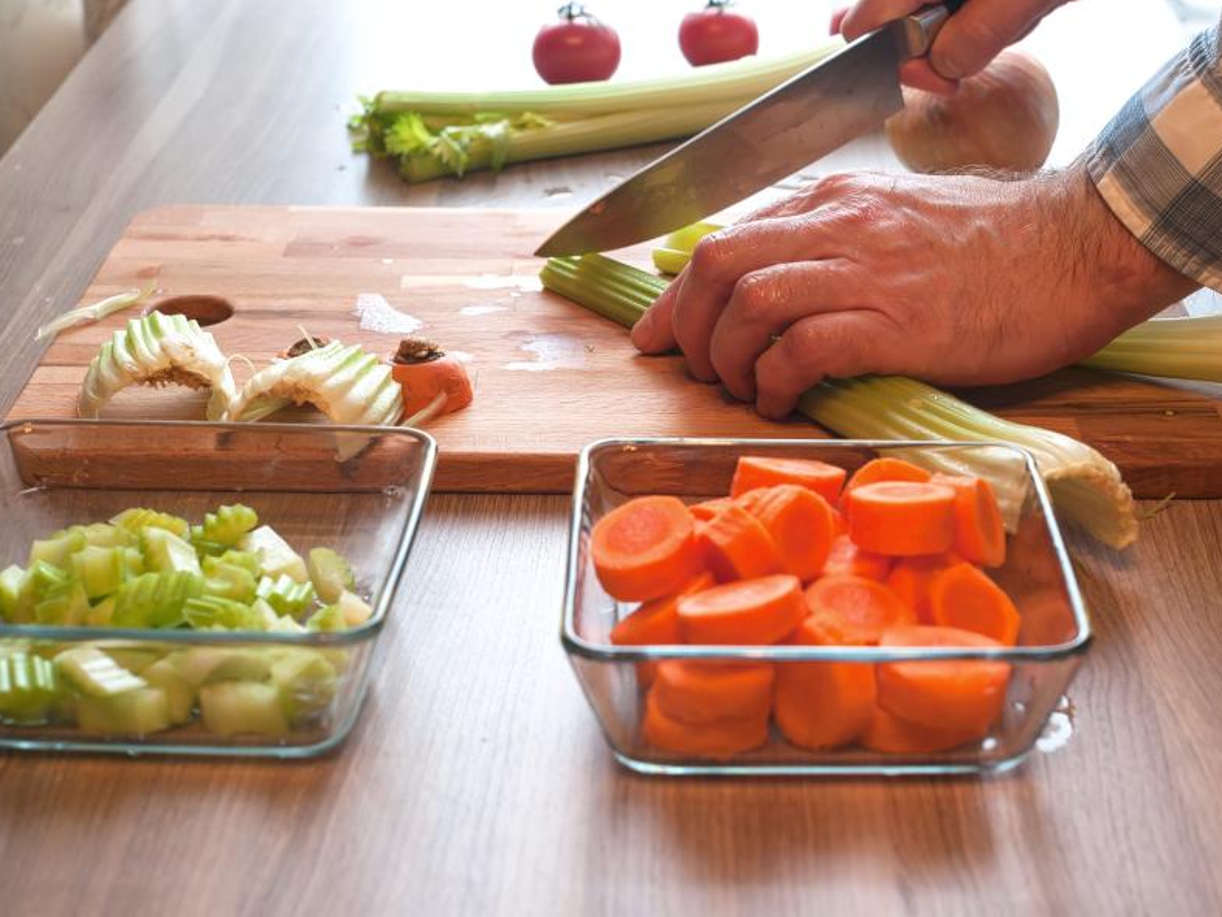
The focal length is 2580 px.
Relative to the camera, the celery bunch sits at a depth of 124.3 centimetres.
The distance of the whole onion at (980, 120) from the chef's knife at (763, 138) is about 12.7 centimetres.
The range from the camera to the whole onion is 115.2 centimetres.
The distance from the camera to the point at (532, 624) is 87.2 centimetres.
